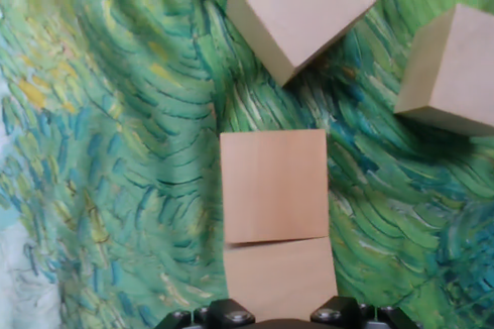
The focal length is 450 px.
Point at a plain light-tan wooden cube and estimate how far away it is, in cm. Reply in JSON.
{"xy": [272, 160], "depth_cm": 24.5}
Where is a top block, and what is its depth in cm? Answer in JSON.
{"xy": [476, 53], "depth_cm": 25.4}
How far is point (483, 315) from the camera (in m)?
0.327
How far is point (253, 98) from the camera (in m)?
0.297
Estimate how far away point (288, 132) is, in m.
0.245
